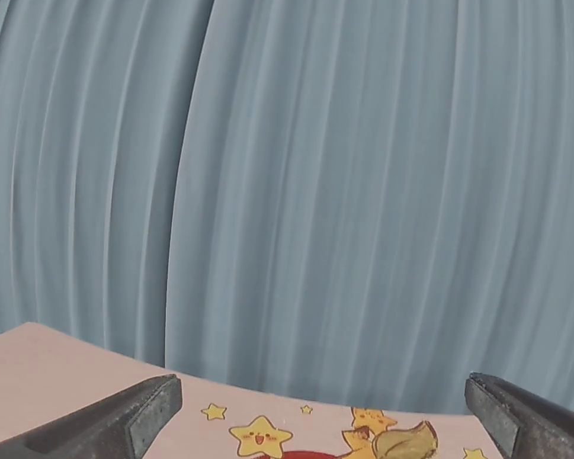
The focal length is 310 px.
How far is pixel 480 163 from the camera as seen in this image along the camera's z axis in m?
0.85

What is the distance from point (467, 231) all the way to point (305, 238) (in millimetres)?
510

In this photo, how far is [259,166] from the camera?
0.95 meters

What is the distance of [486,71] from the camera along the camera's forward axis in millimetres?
814

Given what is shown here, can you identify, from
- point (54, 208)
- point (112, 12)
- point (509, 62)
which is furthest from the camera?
point (54, 208)

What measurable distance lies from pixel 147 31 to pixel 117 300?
3.199 feet

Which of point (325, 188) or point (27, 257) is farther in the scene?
point (27, 257)

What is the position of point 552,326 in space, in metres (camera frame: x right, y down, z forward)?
(0.949, 0.353, 0.855)

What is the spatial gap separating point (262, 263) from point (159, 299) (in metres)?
0.39

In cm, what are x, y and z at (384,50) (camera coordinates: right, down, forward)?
(29.3, -55.9, 85.1)

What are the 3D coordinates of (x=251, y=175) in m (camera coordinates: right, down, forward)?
(-0.110, -0.166, 0.951)

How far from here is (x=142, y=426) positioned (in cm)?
7.8

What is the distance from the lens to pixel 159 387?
9.0cm

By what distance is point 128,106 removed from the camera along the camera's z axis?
0.98 meters

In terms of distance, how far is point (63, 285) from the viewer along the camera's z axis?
1.13 metres

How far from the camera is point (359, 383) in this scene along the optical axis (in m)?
0.98

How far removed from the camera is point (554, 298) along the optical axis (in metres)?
0.85

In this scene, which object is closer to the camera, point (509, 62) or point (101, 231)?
point (509, 62)

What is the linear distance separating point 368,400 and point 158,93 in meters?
1.27

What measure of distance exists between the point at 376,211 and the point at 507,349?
27.23 inches

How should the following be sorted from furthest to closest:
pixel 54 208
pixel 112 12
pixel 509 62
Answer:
pixel 54 208
pixel 112 12
pixel 509 62

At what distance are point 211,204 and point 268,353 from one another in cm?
53.9

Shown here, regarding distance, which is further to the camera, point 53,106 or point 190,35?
point 53,106
